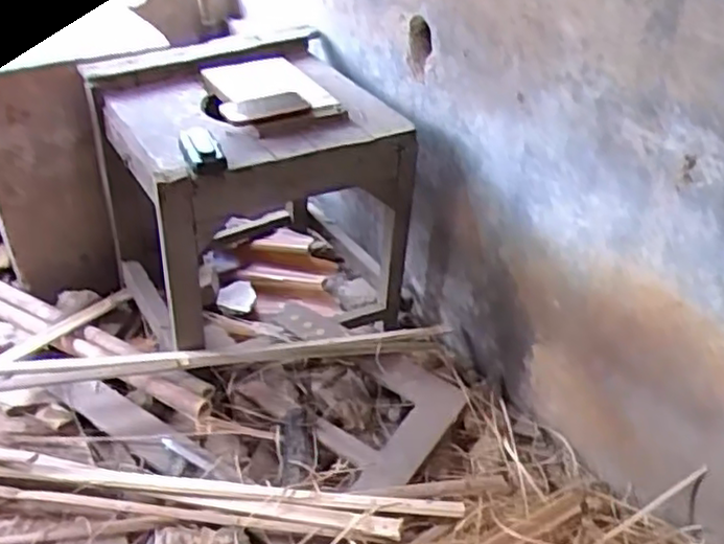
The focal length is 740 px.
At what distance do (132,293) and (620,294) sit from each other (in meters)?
0.928

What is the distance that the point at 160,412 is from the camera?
1.234 m

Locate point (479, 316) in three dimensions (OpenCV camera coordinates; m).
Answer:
(0.212, 0.081, 1.352)

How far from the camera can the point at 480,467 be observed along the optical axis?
1.170 metres

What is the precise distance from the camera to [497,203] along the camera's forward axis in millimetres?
1185

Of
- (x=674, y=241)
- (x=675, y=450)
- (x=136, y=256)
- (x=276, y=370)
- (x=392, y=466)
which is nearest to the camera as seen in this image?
(x=674, y=241)

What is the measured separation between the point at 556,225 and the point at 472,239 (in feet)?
0.758

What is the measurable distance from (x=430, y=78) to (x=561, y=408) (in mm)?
580

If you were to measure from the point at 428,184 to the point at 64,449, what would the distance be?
2.447 ft

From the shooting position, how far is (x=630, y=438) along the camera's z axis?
3.551 ft

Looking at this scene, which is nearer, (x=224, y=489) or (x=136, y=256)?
(x=224, y=489)

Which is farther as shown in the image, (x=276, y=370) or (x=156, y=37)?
(x=156, y=37)

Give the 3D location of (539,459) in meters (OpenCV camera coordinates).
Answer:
(0.284, 0.300, 1.191)

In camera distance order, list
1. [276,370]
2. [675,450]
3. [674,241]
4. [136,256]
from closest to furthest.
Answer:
[674,241], [675,450], [276,370], [136,256]

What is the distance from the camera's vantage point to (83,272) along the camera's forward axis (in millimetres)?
1495

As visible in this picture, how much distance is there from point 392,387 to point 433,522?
27.2cm

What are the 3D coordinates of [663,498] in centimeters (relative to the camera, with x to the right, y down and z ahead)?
(41.4, 31.0, 102.2)

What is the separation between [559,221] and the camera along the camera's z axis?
1.077 m

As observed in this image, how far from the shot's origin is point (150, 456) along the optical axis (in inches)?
45.45

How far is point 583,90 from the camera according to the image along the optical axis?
3.157ft

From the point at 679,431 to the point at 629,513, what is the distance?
15.6 centimetres

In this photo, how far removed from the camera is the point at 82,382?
1207 mm

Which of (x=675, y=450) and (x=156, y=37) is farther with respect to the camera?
(x=156, y=37)
